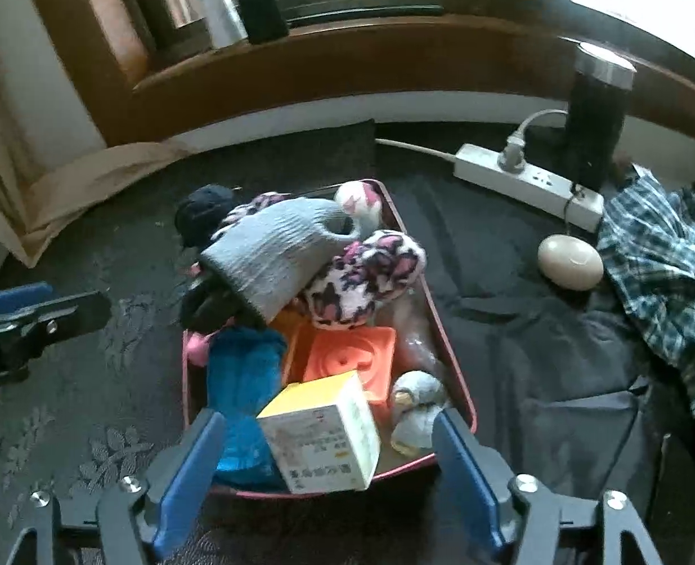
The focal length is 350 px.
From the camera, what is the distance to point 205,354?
0.684ft

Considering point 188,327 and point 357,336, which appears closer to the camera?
point 188,327

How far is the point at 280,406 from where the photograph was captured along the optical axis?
0.532ft

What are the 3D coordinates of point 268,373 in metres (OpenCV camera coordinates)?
(-0.045, 0.051, 0.188)

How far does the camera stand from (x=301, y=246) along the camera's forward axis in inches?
7.62

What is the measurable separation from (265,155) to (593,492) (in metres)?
0.550

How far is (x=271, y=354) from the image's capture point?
0.193 metres

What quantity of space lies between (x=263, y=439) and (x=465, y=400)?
116 millimetres

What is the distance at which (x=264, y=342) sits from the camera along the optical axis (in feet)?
0.641

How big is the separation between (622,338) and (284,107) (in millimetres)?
529

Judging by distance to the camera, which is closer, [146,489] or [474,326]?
[146,489]

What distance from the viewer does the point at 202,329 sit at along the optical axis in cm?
17.7

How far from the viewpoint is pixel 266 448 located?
17.0 centimetres

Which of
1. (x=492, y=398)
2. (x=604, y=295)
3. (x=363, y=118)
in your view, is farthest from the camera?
(x=363, y=118)

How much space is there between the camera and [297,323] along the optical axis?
0.223m

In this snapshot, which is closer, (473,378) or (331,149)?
(473,378)

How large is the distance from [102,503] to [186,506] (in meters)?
0.024

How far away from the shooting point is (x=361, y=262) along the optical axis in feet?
0.713

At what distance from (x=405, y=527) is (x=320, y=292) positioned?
0.542ft

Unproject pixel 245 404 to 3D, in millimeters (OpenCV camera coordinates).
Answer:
(-58, 68, 180)

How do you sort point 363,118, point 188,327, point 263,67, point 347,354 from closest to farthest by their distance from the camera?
point 188,327
point 347,354
point 263,67
point 363,118

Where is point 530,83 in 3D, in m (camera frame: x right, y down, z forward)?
(0.285, -0.317, 0.418)

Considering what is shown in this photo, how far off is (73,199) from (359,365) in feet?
1.995
